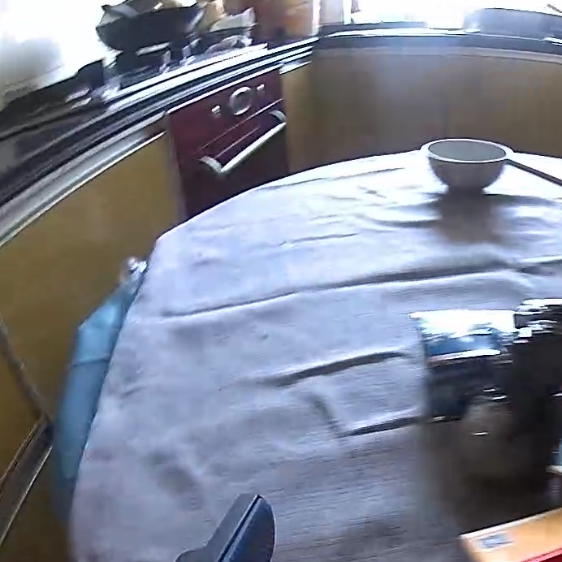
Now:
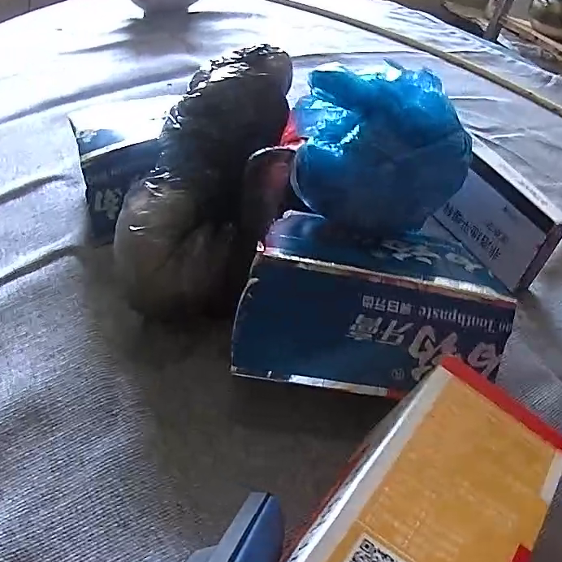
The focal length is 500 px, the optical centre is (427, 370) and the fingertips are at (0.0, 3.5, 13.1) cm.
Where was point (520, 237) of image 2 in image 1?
out of view
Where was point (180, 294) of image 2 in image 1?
[503, 475]
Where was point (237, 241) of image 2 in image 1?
[541, 442]
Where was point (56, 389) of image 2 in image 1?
[403, 518]
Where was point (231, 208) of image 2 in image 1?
[541, 424]
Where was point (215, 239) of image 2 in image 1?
[528, 442]
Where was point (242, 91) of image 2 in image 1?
[552, 344]
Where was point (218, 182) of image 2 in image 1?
[533, 406]
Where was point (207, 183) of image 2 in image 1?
[526, 407]
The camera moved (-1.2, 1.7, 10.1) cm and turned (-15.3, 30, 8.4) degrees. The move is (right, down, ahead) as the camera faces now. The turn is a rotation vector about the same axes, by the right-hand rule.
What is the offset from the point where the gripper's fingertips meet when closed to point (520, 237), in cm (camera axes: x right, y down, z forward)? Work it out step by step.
In image 1: out of view, so can't triangulate
Estimated depth ≈ 23.3 cm
Right of the camera ≈ 4.5 cm
Down from the camera ≈ -6.4 cm
Offset = (right, down, depth) − fingertips = (4.5, -6.4, 23.3) − (0.0, 3.5, 13.1) = (4.5, -9.9, 10.2) cm
Is that point where the fingertips would close? no
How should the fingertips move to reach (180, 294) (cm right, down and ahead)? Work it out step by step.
In image 1: (503, 475)
Lens distortion: too large to triangulate
Estimated depth ≈ 15.9 cm
Right of the camera ≈ -8.7 cm
Down from the camera ≈ -2.7 cm
Offset = (right, down, depth) − fingertips = (-8.7, -2.7, 15.9) − (0.0, 3.5, 13.1) = (-8.7, -6.2, 2.8) cm
Is that point where the fingertips would close? no
